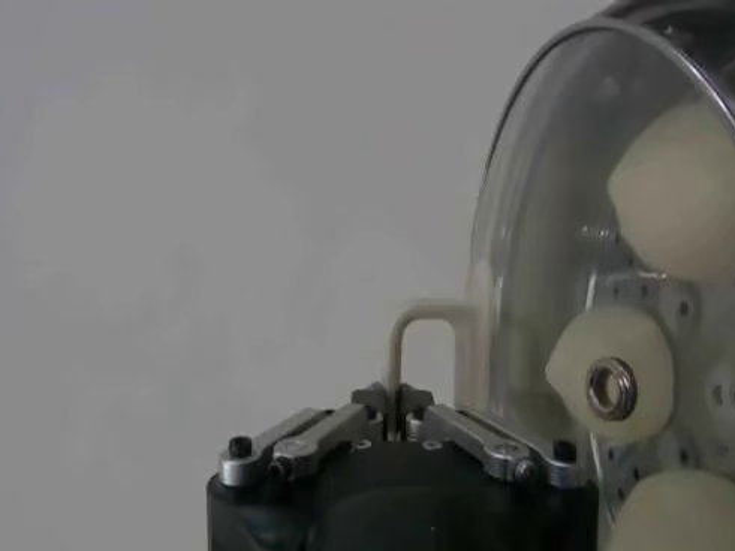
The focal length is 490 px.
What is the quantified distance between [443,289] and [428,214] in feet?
0.25

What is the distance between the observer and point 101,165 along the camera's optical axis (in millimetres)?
494

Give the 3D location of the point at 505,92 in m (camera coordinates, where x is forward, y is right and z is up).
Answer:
(0.513, 0.143, 0.191)

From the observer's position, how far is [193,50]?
492mm

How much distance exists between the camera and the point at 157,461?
490mm

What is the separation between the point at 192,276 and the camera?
1.609ft

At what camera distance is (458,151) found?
507mm

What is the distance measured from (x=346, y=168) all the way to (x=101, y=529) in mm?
439

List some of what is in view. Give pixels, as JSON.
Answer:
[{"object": "perforated tray", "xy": [719, 405]}]

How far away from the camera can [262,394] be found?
49.0cm

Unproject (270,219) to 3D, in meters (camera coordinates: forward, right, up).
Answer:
(0.490, -0.097, 0.056)

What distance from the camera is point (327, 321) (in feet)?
1.62

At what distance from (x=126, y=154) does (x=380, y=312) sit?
0.994 feet

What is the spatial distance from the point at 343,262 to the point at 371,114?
0.15 m

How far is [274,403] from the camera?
49.0 centimetres
